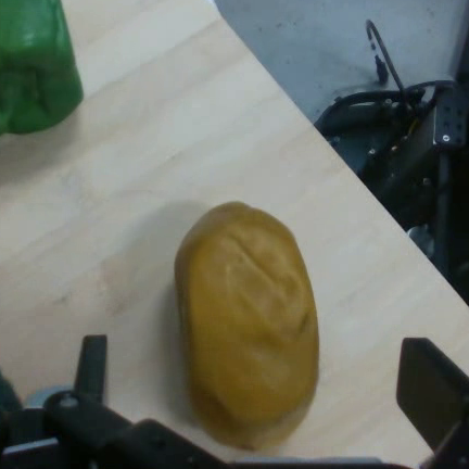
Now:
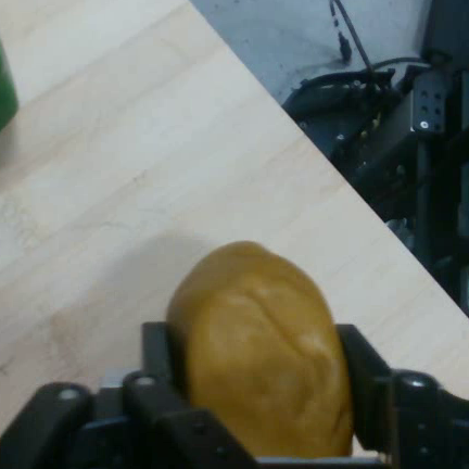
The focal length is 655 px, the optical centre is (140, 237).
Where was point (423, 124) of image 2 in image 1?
[445, 137]
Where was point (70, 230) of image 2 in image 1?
[119, 196]
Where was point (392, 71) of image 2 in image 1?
[422, 91]
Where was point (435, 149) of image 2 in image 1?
[455, 159]
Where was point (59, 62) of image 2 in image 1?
[115, 64]
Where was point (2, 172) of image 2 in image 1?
[68, 149]
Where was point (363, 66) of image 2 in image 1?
[395, 87]
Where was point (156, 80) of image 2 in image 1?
[193, 80]
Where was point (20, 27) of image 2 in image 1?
[85, 37]
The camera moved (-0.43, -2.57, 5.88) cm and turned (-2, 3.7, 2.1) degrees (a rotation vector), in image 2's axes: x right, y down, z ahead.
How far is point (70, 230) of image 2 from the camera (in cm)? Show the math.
In image 1: (119, 196)
Lens distortion: small
With the camera's turn undone = (119, 196) rotated by (2, -3.7, -2.1) degrees = (74, 174)
Shift in y = 174 - 230 = -56 px
Pixels from centre = 174 - 237 = -63 px
Depth = (focal length * move down - pixels from centre * move ahead) / shift = (655 * (-2.57) - (-63) * 5.88) / (-56) = (-1683.35 - (-370.44)) / (-56) = -1312.91 / (-56) = 23.4 cm
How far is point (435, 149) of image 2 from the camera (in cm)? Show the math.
In image 1: (455, 159)
Lens distortion: small
With the camera's turn undone = (455, 159) rotated by (2, -3.7, -2.1) degrees = (402, 128)
Shift in x = 402 - 435 = -33 px
Pixels from centre = 402 - 140 = 262 px
Depth = (focal length * move right - pixels from centre * move ahead) / shift = (655 * (-0.43) - 262 * 5.88) / (-33) = (-281.65 - 1540.56) / (-33) = -1822.21 / (-33) = 55.2 cm
